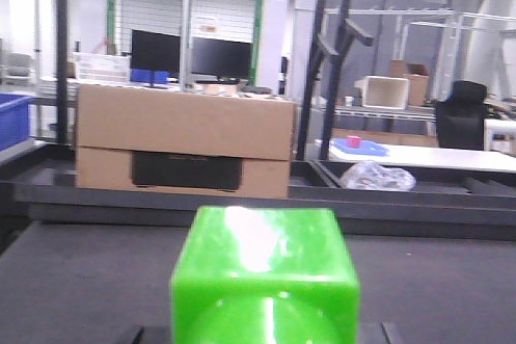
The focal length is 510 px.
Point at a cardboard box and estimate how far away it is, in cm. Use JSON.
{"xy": [151, 140], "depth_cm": 106.7}
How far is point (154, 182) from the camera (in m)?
1.093
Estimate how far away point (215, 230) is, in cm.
11.1
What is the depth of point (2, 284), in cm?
81.3
